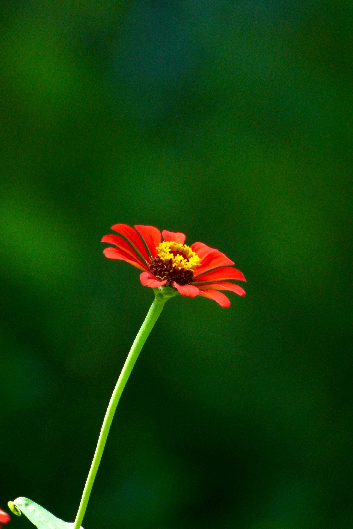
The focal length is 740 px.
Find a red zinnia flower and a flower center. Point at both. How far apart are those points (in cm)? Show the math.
Red zinnia flower: at (175, 262), depth ≈ 28.1 cm
Flower center: at (174, 262), depth ≈ 28.1 cm
Offset across the image ≈ 0.0 cm
Depth offset = 28.1 - 28.1 = 0.0 cm
Straight-line distance = √(offset across the image² + depth offset²) = √(0.0² + 0.0²) = 0.0 cm
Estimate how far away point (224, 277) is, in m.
0.283
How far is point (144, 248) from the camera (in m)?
0.306
